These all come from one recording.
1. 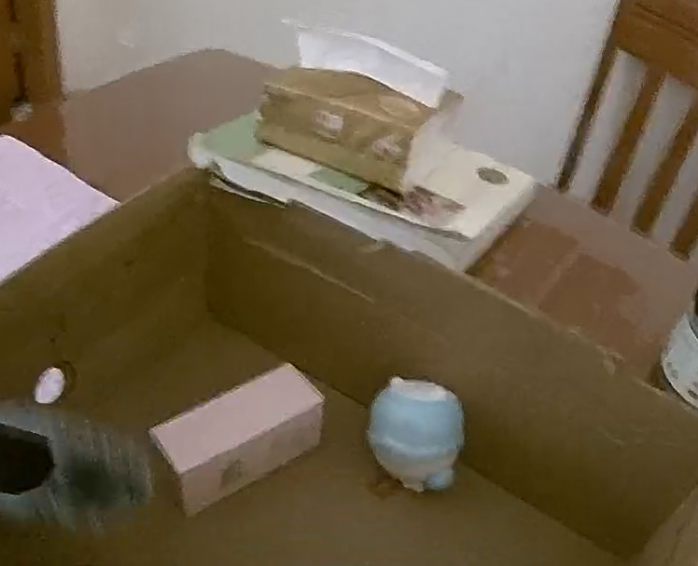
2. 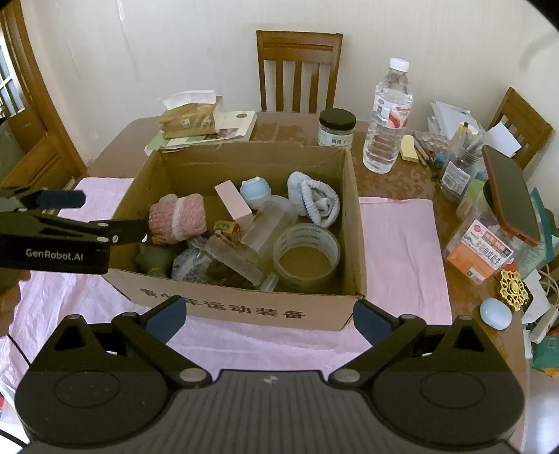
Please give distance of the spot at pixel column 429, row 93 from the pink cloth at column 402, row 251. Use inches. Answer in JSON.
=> {"result_in": 43.5}
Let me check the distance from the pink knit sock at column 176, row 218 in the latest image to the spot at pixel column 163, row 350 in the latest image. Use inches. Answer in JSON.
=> {"result_in": 10.6}
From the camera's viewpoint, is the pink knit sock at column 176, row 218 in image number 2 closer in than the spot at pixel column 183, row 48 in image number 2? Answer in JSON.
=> {"result": true}
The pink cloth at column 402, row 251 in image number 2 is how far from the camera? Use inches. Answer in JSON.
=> {"result_in": 13.8}
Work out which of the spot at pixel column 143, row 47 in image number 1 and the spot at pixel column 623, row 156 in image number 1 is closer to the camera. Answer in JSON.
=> {"result": "spot at pixel column 623, row 156 in image number 1"}
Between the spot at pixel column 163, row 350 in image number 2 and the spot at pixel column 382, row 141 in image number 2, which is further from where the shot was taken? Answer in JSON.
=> {"result": "spot at pixel column 382, row 141 in image number 2"}
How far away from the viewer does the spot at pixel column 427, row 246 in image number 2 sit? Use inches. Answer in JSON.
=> {"result_in": 13.9}
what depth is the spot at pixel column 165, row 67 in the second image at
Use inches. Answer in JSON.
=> {"result_in": 44.3}
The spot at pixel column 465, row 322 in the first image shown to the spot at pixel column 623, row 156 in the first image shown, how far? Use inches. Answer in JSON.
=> {"result_in": 38.0}
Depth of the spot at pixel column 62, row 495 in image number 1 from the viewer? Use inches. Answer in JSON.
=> {"result_in": 6.3}
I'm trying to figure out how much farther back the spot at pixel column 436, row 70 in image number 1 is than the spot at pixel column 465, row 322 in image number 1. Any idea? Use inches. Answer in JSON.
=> {"result_in": 7.1}
